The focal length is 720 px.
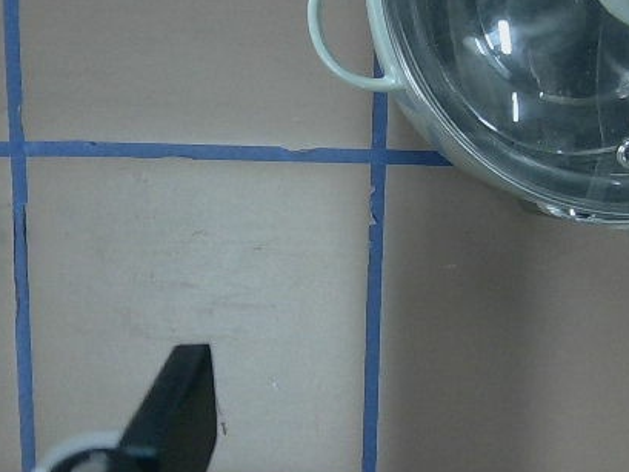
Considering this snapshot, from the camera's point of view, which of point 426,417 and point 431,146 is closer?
point 431,146

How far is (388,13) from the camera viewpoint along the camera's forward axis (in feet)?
1.07

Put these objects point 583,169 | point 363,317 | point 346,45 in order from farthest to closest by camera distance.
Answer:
point 363,317, point 346,45, point 583,169

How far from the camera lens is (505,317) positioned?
19.06 inches

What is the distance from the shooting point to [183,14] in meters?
0.47

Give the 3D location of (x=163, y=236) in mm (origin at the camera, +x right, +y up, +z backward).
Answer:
(-100, 0, -493)

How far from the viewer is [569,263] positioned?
47.4cm

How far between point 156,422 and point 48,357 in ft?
1.42

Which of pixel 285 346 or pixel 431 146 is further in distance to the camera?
pixel 285 346

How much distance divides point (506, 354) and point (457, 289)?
5.7 centimetres

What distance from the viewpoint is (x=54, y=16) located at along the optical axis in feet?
1.55

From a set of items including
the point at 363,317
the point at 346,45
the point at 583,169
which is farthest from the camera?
the point at 363,317

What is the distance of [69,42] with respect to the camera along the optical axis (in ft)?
1.56

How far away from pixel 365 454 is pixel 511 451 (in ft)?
0.33

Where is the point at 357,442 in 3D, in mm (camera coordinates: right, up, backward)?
(30, -143, -509)

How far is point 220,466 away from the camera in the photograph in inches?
20.51

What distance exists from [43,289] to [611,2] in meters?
0.40

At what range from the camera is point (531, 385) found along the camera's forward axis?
0.49m

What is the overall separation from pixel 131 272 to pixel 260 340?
98mm

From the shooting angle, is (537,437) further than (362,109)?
Yes

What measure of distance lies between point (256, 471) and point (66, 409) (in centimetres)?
13.7

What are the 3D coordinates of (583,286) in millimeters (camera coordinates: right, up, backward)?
(181, -35, -476)

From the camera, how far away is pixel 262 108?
0.47 meters
